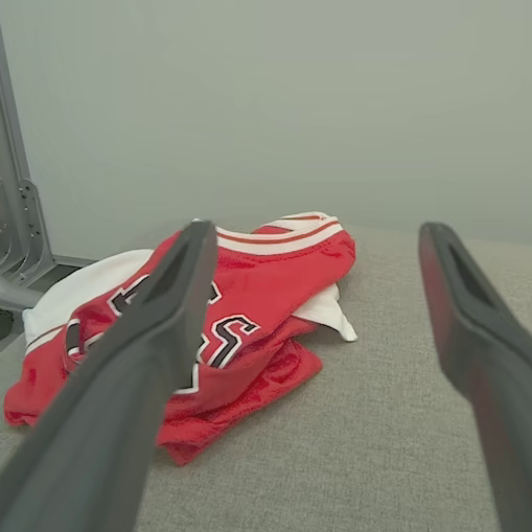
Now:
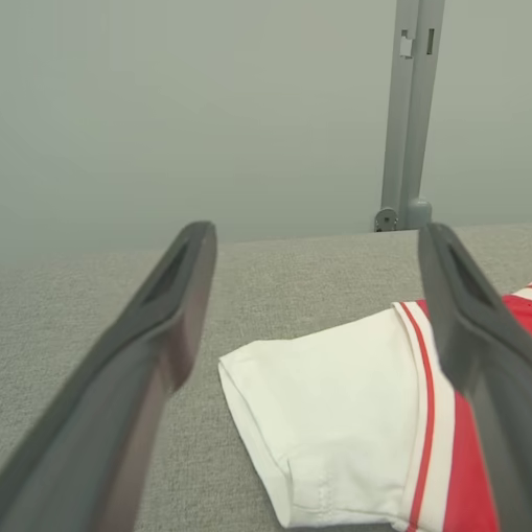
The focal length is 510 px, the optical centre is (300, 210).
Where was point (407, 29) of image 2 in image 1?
out of view
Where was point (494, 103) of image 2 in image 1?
out of view
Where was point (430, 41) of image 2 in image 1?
out of view
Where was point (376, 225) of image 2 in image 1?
out of view
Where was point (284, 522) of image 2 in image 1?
hidden
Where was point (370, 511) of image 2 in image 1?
out of view
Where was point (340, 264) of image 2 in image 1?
out of view
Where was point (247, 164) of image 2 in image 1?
[451, 175]
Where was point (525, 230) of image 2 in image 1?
out of view
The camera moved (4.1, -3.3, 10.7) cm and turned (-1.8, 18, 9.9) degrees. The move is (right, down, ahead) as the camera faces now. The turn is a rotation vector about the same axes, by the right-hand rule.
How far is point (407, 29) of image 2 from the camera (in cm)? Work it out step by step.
In image 1: out of view, so can't triangulate
Depth ≈ 67.2 cm
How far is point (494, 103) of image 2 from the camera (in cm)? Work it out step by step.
In image 1: out of view, so can't triangulate
Depth ≈ 74.3 cm
